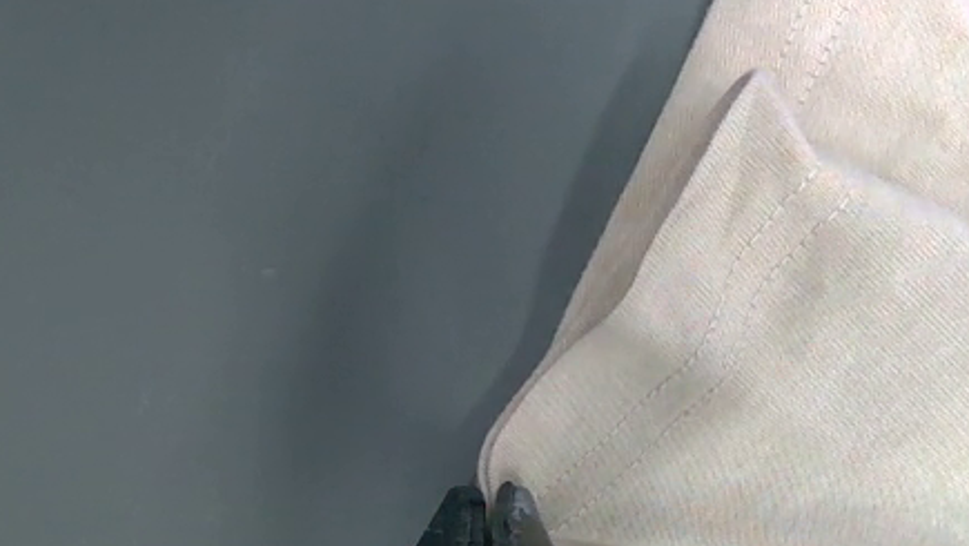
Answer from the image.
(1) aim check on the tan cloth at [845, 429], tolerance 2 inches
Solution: No
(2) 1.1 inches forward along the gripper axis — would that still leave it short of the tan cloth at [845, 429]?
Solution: No
